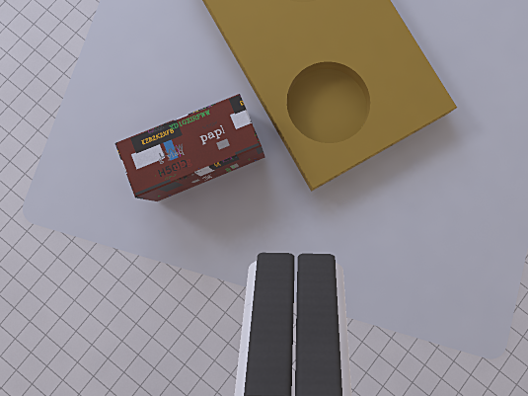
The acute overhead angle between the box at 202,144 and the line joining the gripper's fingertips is 24°.
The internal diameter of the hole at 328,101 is 0.049m.
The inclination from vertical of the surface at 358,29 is 90°.
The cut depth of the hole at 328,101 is 0.012m.
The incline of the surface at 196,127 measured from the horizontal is 0°.
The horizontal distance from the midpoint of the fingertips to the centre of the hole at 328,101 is 0.087m.
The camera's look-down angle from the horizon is 85°.
